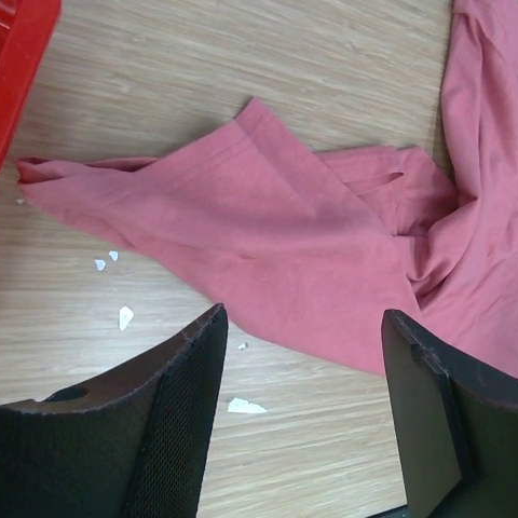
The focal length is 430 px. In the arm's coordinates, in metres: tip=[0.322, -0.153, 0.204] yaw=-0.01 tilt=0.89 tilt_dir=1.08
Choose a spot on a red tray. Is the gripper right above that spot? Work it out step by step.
Red tray: at (5, 59)
Going straight down, the gripper lands at: (188, 263)
Error right in the image ≈ -0.091 m
Error up in the image ≈ 0.102 m
Image right, in the arm's axes = (cos(yaw), sin(yaw)) = (cos(-0.01), sin(-0.01)) = (1.000, -0.010)
Image up, in the arm's axes = (-sin(yaw), cos(yaw)) = (0.010, 1.000)
Move = error right × image right + error up × image up = -0.091 × (1.000, -0.010) + 0.102 × (0.010, 1.000) = (-0.090, 0.103) m
Target = tip + move = (0.322, -0.153) + (-0.090, 0.103) = (0.232, -0.050) m
Distance to move = √((-0.090)² + 0.103²) = 0.137 m
Lined up (within 0.02 m)? 0.137 ≥ 0.02, so no
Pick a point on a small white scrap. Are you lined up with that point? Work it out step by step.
Small white scrap: at (237, 405)
Going straight down, the gripper lands at: (188, 263)
Error right in the image ≈ 0.041 m
Error up in the image ≈ -0.123 m
Image right, in the arm's axes = (cos(yaw), sin(yaw)) = (cos(-0.01), sin(-0.01)) = (1.000, -0.010)
Image up, in the arm's axes = (-sin(yaw), cos(yaw)) = (0.010, 1.000)
Move = error right × image right + error up × image up = 0.041 × (1.000, -0.010) + (-0.123) × (0.010, 1.000) = (0.040, -0.123) m
Target = tip + move = (0.322, -0.153) + (0.040, -0.123) = (0.362, -0.276) m
Distance to move = √(0.040² + (-0.123)²) = 0.129 m
Lined up (within 0.02 m)? 0.129 ≥ 0.02, so no
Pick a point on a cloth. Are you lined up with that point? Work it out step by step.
Cloth: at (310, 242)
Going straight down, the gripper lands at: (188, 263)
Error right in the image ≈ 0.088 m
Error up in the image ≈ 0.013 m
Image right, in the arm's axes = (cos(yaw), sin(yaw)) = (cos(-0.01), sin(-0.01)) = (1.000, -0.010)
Image up, in the arm's axes = (-sin(yaw), cos(yaw)) = (0.010, 1.000)
Move = error right × image right + error up × image up = 0.088 × (1.000, -0.010) + 0.013 × (0.010, 1.000) = (0.088, 0.012) m
Target = tip + move = (0.322, -0.153) + (0.088, 0.012) = (0.410, -0.141) m
Distance to move = √(0.088² + 0.012²) = 0.089 m
Lined up (within 0.02 m)? 0.089 ≥ 0.02, so no
